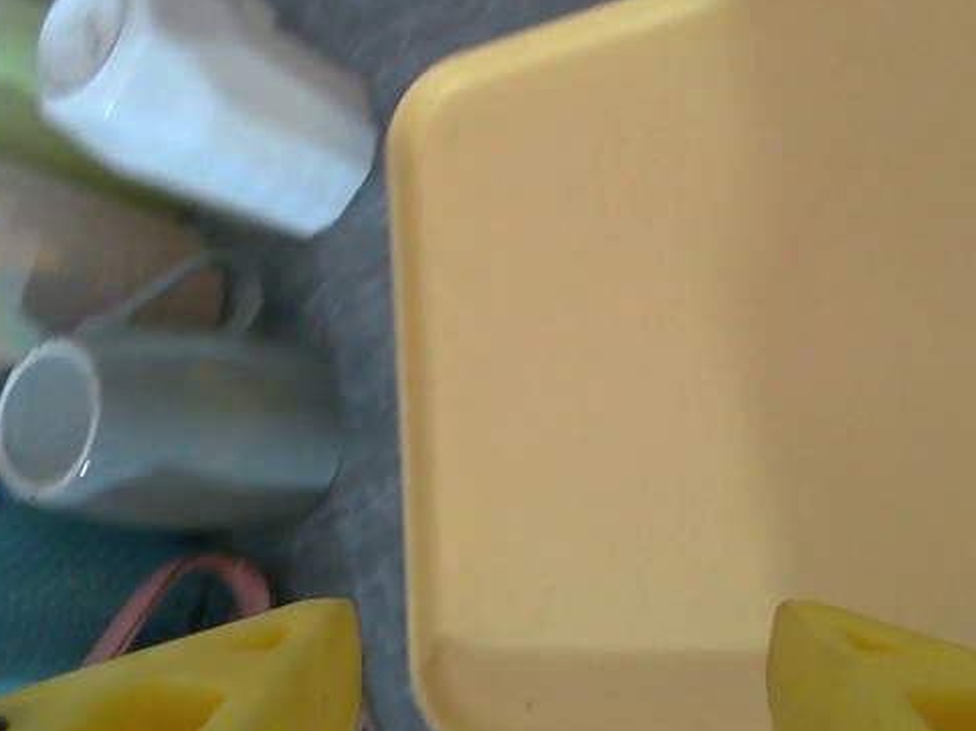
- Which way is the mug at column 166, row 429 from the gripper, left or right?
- Aligning the TCP with the mug at column 166, row 429 requires a shift to the left.
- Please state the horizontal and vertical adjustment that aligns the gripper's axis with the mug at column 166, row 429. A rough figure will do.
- To line the gripper up with the mug at column 166, row 429 in its own frame, it should move 13 cm left and 7 cm down.
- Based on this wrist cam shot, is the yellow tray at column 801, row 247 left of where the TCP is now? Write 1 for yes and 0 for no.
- 0
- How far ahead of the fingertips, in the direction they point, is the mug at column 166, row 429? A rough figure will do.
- The along-axis distance from the fingertips to the mug at column 166, row 429 works out to 15 cm.
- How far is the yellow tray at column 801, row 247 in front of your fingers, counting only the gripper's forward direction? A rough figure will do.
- Projected onto the approach axis, the distance from the fingertips to the yellow tray at column 801, row 247 comes to 18 cm.
